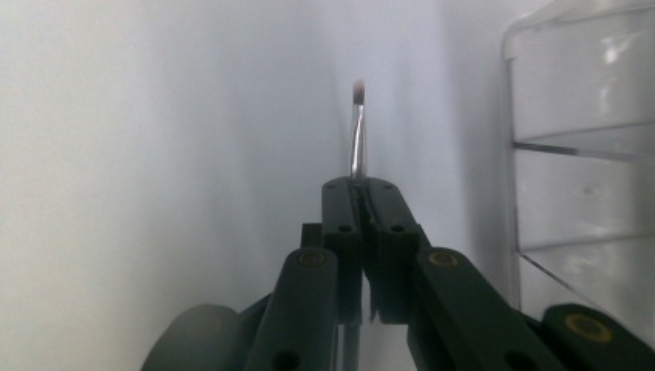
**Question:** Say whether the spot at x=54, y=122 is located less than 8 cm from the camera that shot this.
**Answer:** No

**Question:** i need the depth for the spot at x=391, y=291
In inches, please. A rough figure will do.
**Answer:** ~3 in

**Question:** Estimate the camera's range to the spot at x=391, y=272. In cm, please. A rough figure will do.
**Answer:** ~7 cm

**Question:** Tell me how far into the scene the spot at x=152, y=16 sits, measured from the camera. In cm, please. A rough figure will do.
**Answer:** ~12 cm

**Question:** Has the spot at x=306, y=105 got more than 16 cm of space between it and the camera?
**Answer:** No

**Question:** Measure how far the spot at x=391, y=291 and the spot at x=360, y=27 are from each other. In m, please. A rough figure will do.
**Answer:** ~0.09 m

